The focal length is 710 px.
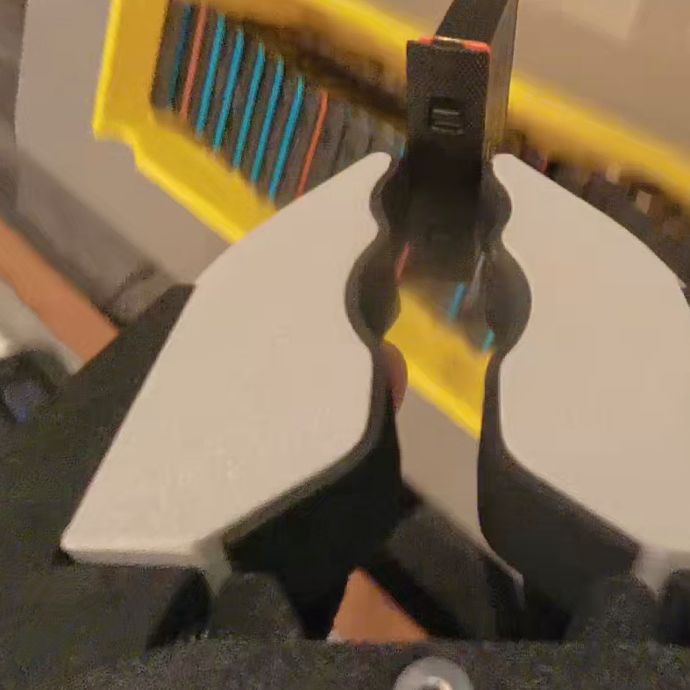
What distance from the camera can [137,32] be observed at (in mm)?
316

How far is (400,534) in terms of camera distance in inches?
16.36

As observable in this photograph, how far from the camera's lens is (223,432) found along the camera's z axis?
79mm

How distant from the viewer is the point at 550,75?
0.285m

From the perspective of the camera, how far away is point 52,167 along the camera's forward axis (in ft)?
1.885

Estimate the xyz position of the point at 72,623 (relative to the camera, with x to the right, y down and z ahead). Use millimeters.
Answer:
(-21, 21, 66)

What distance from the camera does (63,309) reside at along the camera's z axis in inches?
17.88

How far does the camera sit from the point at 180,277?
19.63 inches

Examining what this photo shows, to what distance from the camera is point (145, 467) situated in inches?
3.01

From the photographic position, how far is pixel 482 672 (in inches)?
2.17
